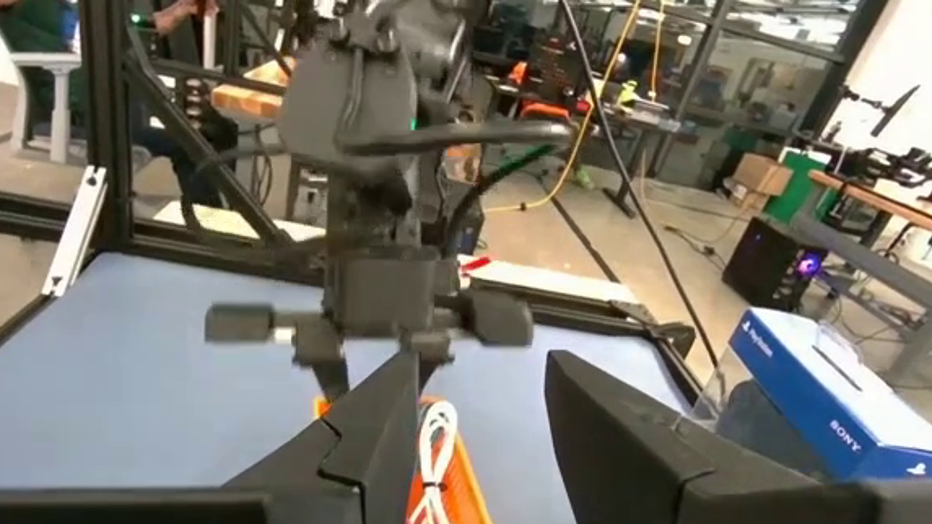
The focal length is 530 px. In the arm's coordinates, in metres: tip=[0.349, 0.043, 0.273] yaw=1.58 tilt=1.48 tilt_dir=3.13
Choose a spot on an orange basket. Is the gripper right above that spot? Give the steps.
Orange basket: at (459, 487)
Going straight down, the gripper lands: below the image
Error right in the image: about 0.052 m
Error up in the image: about 0.192 m
Image right, in the arm's axes = (cos(yaw), sin(yaw)) = (cos(1.58), sin(1.58)) = (-0.009, 1.000)
Image up, in the arm's axes = (-sin(yaw), cos(yaw)) = (-1.000, -0.009)
Move = error right * image right + error up * image up = 0.052 * (-0.009, 1.000) + 0.192 * (-1.000, -0.009) = (-0.192, 0.050) m
New position = tip + move = (0.349, 0.043) + (-0.192, 0.050) = (0.157, 0.093) m
Distance to move = sqrt((-0.192)^2 + 0.050^2) = 0.198 m
Lined up (within 0.02 m)? 0.198 >= 0.02, so no
